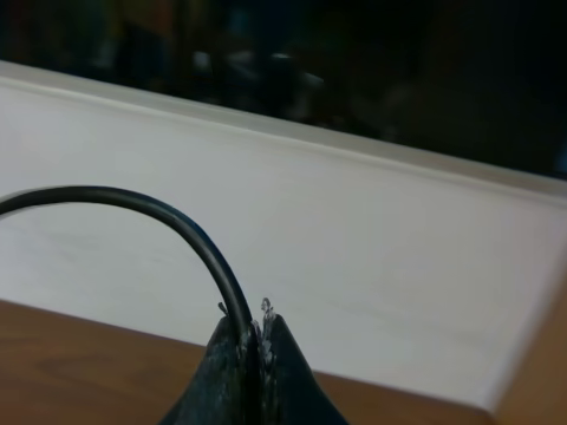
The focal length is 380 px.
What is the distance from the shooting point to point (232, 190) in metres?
0.539

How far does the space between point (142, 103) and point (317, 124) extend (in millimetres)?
251

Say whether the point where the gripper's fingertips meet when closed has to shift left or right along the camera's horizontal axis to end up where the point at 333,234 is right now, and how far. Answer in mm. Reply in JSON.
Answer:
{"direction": "right", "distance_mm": 81}

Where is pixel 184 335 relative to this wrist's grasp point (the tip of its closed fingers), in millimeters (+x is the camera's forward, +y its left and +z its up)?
(525, 153, -169)

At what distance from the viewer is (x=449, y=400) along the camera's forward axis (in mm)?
668

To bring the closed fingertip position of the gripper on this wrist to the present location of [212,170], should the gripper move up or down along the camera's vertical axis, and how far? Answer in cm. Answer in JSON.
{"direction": "up", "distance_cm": 9.3}

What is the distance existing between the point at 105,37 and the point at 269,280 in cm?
42.9

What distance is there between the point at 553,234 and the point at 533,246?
0.029 metres

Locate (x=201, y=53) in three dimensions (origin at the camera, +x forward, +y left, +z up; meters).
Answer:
(0.534, 0.117, 0.227)

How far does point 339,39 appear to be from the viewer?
1.757ft

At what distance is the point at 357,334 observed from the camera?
2.043 feet

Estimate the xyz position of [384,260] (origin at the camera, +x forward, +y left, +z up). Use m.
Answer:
(0.580, -0.146, -0.070)

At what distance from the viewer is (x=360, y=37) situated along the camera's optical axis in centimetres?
53.6

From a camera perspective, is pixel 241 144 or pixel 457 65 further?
pixel 457 65

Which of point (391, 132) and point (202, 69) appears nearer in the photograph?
point (202, 69)

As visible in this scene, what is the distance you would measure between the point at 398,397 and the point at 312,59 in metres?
0.546

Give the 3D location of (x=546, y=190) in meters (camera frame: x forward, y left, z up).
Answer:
(0.557, -0.356, 0.030)

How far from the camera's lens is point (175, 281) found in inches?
23.03

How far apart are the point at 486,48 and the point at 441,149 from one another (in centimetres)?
14.4

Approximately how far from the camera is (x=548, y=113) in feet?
1.891

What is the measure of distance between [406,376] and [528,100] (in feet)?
1.497

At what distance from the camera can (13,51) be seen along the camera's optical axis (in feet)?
1.701

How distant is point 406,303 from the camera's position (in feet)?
1.986

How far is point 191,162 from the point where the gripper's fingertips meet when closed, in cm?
45.7
